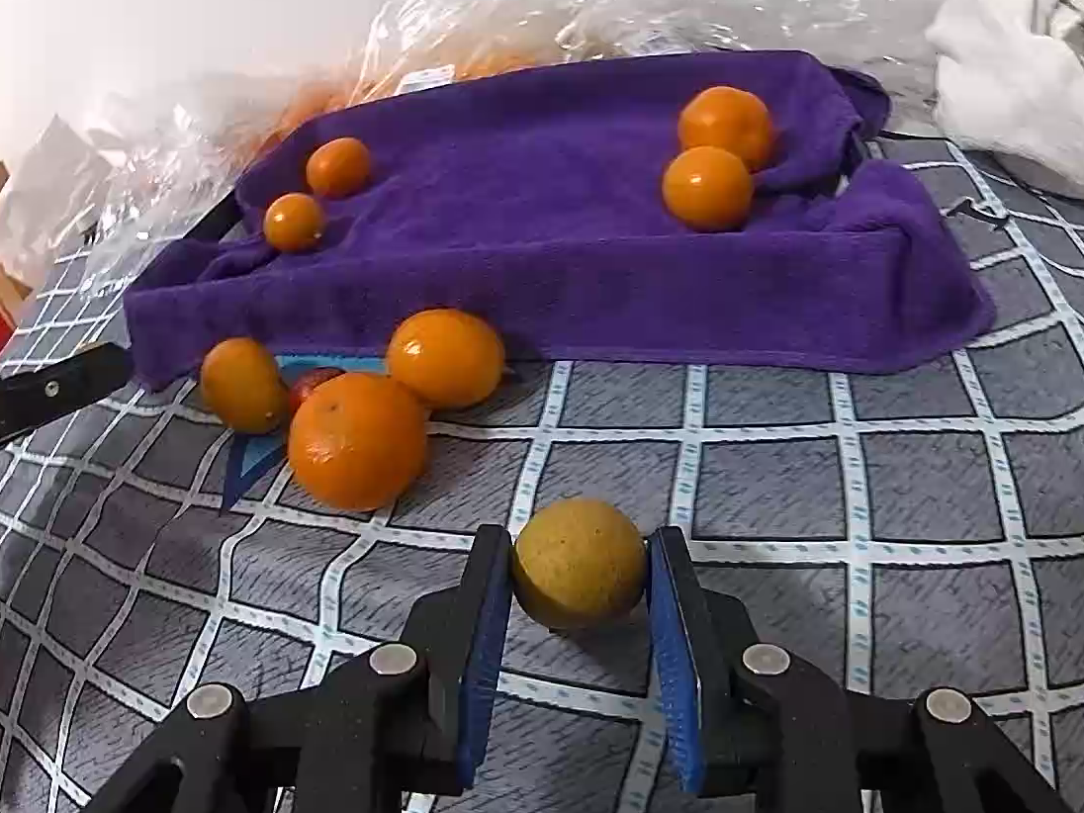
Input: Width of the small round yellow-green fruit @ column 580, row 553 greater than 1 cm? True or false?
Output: true
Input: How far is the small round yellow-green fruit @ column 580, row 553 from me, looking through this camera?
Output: about 10.8 cm
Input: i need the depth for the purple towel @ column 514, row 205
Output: about 27.4 cm
